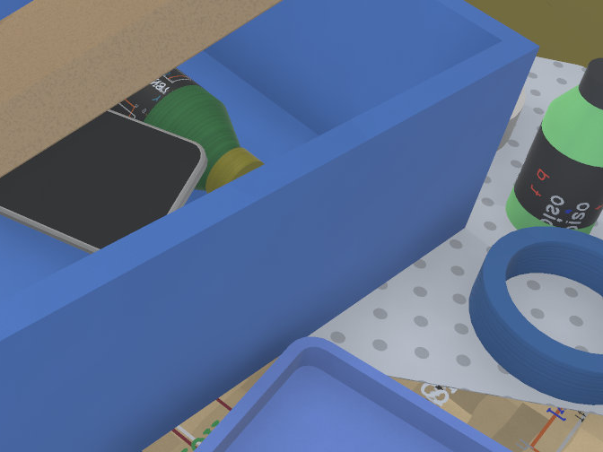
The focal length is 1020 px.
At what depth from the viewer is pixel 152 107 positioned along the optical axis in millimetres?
512

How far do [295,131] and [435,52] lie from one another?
0.113 m

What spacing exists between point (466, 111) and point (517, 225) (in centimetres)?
12.7

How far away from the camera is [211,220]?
1.174ft

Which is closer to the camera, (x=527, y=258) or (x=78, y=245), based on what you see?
(x=78, y=245)

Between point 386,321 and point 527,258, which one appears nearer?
point 386,321

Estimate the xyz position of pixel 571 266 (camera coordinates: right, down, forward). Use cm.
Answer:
(14.4, 2.2, 55.0)

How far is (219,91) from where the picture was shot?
61.5cm

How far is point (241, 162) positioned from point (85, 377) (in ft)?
0.585

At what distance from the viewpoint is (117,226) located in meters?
0.475

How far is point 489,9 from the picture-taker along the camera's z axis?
1.022m

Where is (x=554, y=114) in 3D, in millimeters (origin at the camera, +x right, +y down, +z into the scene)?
(132, -58, 537)

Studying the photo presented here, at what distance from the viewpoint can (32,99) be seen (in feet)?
1.282

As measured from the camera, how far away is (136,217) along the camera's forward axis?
1.562 ft

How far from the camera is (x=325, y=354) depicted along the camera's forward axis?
18.27 inches

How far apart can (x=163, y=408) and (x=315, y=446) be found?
7.0 cm

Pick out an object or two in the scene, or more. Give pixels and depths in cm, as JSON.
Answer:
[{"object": "bottle", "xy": [579, 151], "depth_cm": 52.9}]
